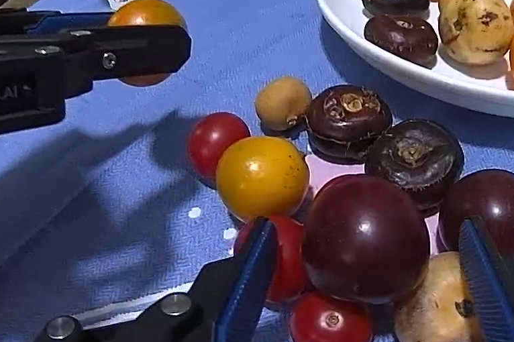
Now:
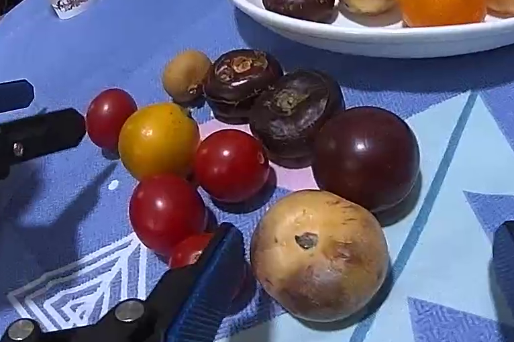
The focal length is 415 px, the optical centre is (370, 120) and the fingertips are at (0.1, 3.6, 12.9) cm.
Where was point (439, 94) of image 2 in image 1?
out of view
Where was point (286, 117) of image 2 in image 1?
[411, 169]
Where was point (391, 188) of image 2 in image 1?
out of view
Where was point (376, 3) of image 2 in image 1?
[485, 57]
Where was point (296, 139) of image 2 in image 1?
[422, 194]
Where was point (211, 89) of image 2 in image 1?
[316, 124]
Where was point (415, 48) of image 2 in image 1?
out of view
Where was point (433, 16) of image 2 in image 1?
out of view
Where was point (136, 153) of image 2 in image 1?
[239, 188]
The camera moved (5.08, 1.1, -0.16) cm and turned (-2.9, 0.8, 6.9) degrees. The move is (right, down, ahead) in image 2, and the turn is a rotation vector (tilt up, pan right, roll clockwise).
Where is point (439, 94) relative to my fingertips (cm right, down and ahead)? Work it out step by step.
Match in image 1: out of view, so can't triangulate
Depth: about 20.2 cm
Right of the camera = (x - centre x) * depth / focal length = (439 - 370) * 20.2 / 415 = 3.4 cm
Down from the camera = (y - centre y) * depth / focal length = (94 - 120) * 20.2 / 415 = -1.3 cm
From the fingertips = (right, down, depth) - fingertips = (3.4, -1.3, 20.2) - (0.1, 3.6, 12.9) = (3.3, -4.9, 7.3) cm
Between the fingers? no
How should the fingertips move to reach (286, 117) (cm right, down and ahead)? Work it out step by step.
Match in image 1: (411, 169)
Lens distortion: small
Without the rotation = (411, 169) rotated by (2.9, -0.8, -6.9) degrees = (409, 143)
Disparity in x = 409 - 286 = 123 px
Pixels from centre = 409 - 370 = 39 px
Depth = (focal length * move right - pixels from centre * move ahead) / disparity = (415 * 5.08 - 39 * (-0.16)) / 123 = (2108.2 - (-6.24)) / 123 = 2114.44 / 123 = 17.2 cm
Right of the camera = (x - centre x) * depth / focal length = (286 - 370) * 17.2 / 415 = -3.5 cm
Down from the camera = (y - centre y) * depth / focal length = (117 - 120) * 17.2 / 415 = -0.1 cm
From the fingertips = (right, down, depth) - fingertips = (-3.5, -0.1, 17.2) - (0.1, 3.6, 12.9) = (-3.6, -3.7, 4.3) cm
Between the fingers? no
